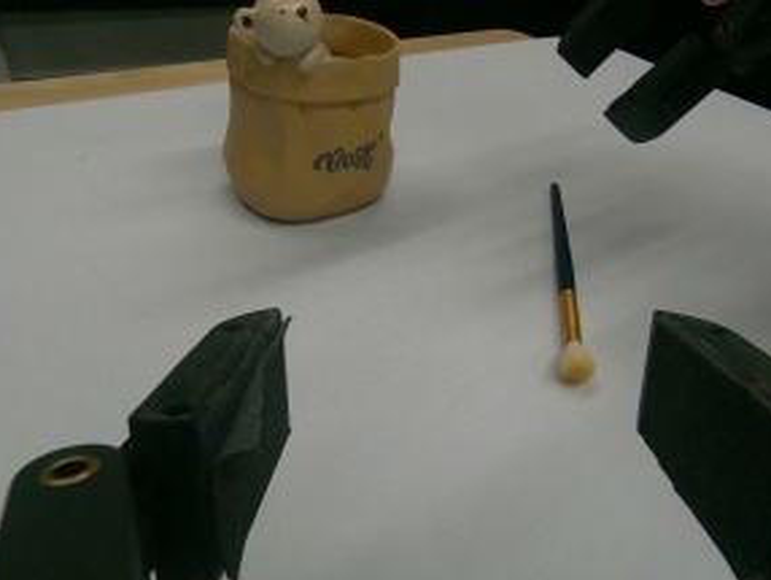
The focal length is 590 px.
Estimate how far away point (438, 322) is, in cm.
24.4
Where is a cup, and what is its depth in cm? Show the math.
Location: (305, 133)
Endpoints: (231, 110), (392, 114)
Span in the image = √((392 - 231)² + (114 - 110)²) = 161 px
Actual span ≈ 7.4 cm
Depth = focal length × actual span / span in the image = 590 × 7.4 / 161 = 27.1 cm
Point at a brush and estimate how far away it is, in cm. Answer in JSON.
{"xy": [567, 284], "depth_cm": 26.5}
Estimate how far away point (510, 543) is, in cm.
17.0
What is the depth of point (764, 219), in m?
0.359
